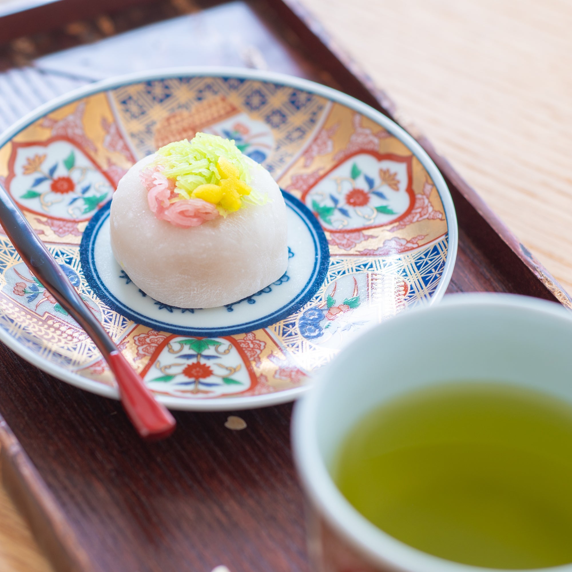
> Is the japanese sweet at column 199, row 224 further back in the scene than the red lacquer handle at column 140, row 401?
Yes
> Distance from camera to point column 540, row 74: does it exceed 20 inches?
No
> I want the one farther from the camera, the shredded green topping at column 200, row 161 or point column 239, row 482.
Of the shredded green topping at column 200, row 161 and point column 239, row 482, the one with the larger depth is the shredded green topping at column 200, row 161.
> which one closer to camera, the shredded pink topping at column 176, row 208 or point column 330, row 445?
Comparing the shredded pink topping at column 176, row 208 with point column 330, row 445, the nearer to the camera is point column 330, row 445.
> distance from camera to point column 341, row 396 in inches?
The z-distance from the camera to point column 341, row 396 is 8.0 inches.
